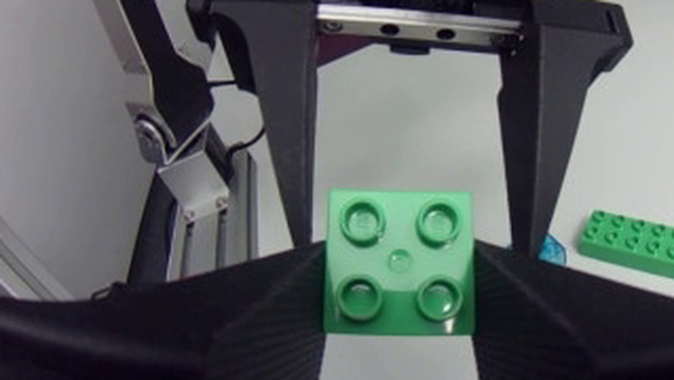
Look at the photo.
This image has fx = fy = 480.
**Could you work out the distance between the long flat green brick located at (643, 243) and the point at (75, 281)?**
about 169.1 centimeters

**For the log: distance between the point at (649, 144) and the point at (558, 123)?**
about 31.4 centimeters

**I need the depth offset of the point at (358, 362) relative to the long flat green brick located at (643, 243), please.**
about 5.6 centimeters

